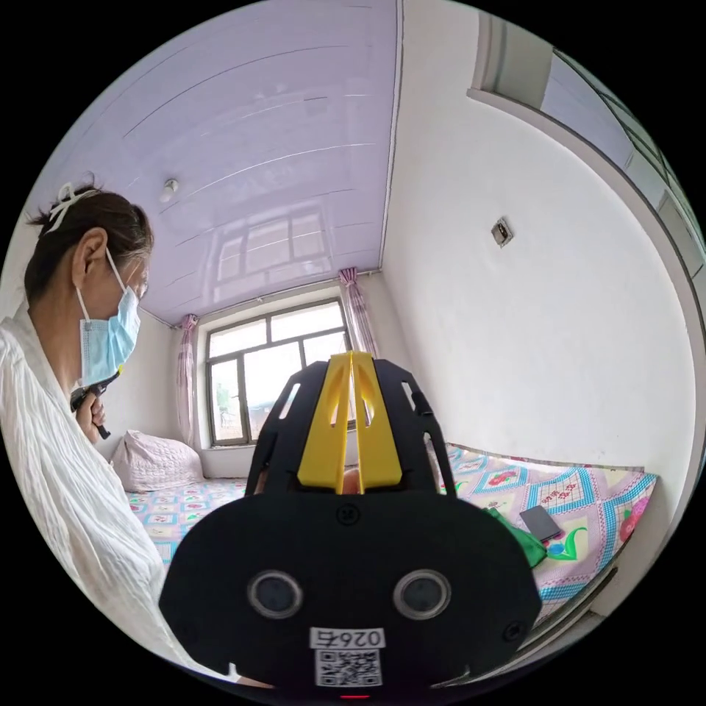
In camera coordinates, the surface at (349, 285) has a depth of 8.9 feet.
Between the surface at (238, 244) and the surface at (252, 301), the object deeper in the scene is the surface at (252, 301).
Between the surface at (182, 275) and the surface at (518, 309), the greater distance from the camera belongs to the surface at (182, 275).
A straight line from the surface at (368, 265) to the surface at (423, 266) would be 4.5 feet long.
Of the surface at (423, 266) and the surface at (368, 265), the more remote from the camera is the surface at (368, 265).
